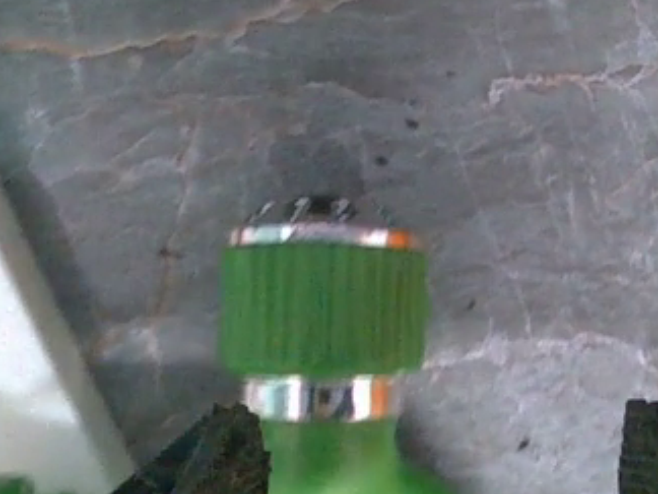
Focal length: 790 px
1. At what distance from the camera does the surface at (262,125) appear? Round it. Tell me briefly.
The camera is 18 centimeters from the surface at (262,125).
2. What's the camera's distance to the surface at (524,373)? Round it. Tell me briefly.
I'd say 16 centimeters.
3. I'm trying to figure out if the surface at (285,255) or the surface at (545,169) is closer to the camera. Which? Tell me briefly.
The closer one is the surface at (285,255).
4. Quick one: depth of the surface at (510,295)? Round it. Tell me briefly.
It's about 16 centimeters away.
5. Need depth of the surface at (145,3) from the camera. Round it. Tell me briefly.
Somewhere near 18 centimeters.
